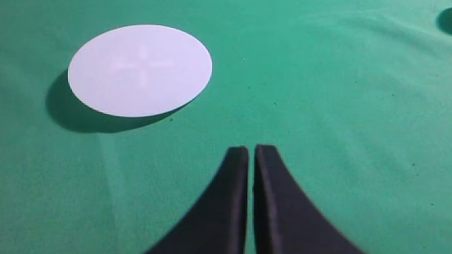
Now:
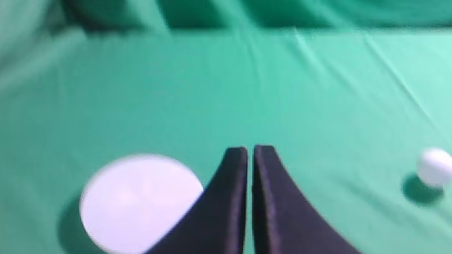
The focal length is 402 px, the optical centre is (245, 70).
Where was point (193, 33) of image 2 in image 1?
out of view
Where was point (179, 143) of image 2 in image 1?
[175, 12]
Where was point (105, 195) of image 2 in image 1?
[95, 63]
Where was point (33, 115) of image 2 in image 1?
[9, 4]
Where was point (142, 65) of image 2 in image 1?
out of view
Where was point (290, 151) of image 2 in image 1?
[302, 5]
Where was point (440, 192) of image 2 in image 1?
out of view
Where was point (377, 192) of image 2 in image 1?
[408, 29]
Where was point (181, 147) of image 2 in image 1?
[178, 15]
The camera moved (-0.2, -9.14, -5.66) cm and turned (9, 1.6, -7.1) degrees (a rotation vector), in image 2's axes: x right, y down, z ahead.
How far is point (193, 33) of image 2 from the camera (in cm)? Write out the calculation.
Match in image 1: out of view, so can't triangulate
Depth by eye ≈ 74.1 cm
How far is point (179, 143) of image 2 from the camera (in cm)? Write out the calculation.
Match in image 1: (175, 12)
Lens distortion: small
Without the rotation = (175, 12) rotated by (-9, -1.6, 7.1) degrees = (168, 66)
Shift in y = 66 - 143 = -77 px
Pixels from centre = 66 - 70 = -4 px
Depth = (focal length · move down - pixels from centre · move ahead) / shift = (402 · (-9.14) - (-4) · (-5.66)) / (-77) = (-3674.28 - 22.64) / (-77) = -3696.92 / (-77) = 48.0 cm
